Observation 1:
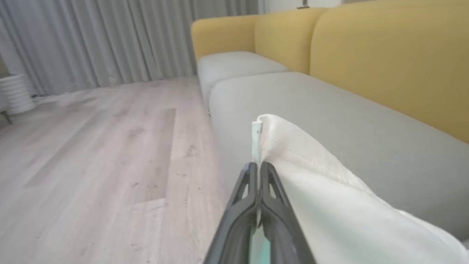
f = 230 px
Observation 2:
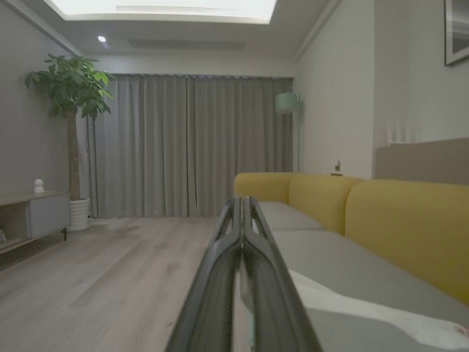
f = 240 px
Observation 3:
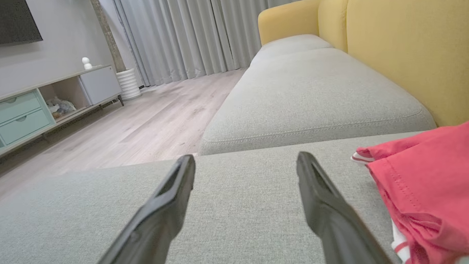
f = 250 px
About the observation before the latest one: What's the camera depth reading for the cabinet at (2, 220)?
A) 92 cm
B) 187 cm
B
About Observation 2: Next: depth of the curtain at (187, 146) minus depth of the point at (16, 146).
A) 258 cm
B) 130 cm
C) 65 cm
B
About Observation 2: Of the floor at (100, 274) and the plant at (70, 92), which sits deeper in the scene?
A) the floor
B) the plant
B
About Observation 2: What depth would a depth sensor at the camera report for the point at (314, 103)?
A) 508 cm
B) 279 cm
B
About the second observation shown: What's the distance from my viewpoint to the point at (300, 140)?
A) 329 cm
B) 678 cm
A
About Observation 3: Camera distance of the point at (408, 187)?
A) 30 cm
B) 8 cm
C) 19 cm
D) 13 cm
C
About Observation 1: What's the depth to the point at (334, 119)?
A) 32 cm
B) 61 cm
B
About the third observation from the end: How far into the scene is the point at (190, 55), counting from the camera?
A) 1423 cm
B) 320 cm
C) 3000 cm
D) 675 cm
B
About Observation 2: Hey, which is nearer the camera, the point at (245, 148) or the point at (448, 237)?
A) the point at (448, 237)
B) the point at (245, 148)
A
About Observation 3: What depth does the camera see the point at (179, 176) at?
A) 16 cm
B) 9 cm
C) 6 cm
B
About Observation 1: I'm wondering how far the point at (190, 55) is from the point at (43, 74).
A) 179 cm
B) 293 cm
A
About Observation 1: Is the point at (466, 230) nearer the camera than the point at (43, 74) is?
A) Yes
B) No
A
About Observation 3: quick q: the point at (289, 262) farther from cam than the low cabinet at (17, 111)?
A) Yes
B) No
B
